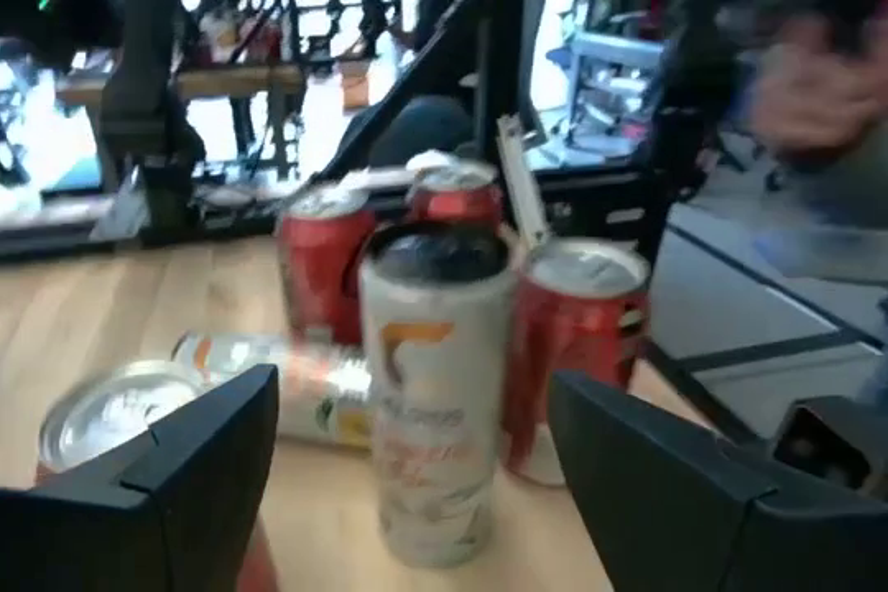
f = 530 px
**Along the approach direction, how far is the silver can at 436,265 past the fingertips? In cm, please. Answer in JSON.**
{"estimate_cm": 8.6}

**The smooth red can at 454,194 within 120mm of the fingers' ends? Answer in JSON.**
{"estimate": false}

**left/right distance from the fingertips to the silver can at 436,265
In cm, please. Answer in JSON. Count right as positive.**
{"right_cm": 1.4}

